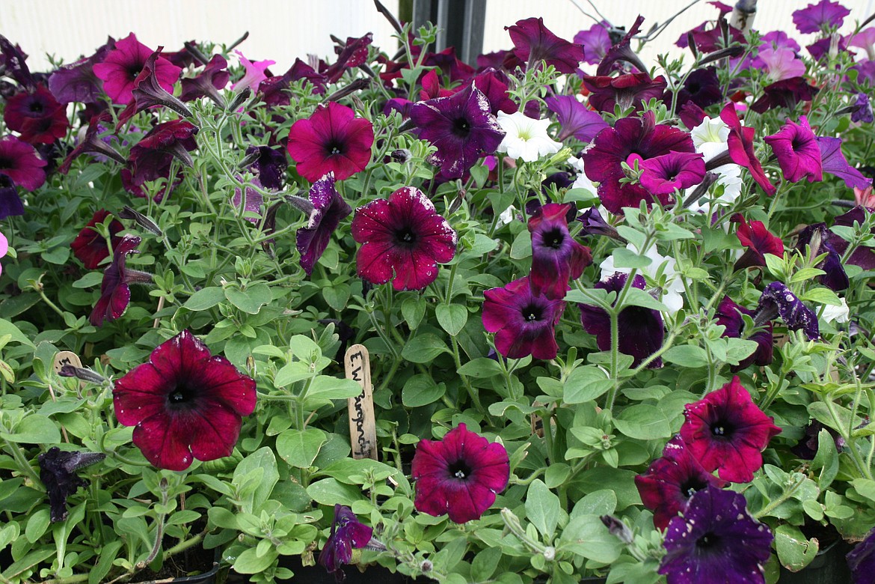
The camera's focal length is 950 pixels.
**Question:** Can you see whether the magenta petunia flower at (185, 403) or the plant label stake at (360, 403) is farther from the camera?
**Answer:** plant label stake

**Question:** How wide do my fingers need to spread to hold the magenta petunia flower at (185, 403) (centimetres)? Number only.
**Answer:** 8

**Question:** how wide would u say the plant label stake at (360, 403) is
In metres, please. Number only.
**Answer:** 0.02

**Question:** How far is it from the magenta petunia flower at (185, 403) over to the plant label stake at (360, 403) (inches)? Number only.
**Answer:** 6

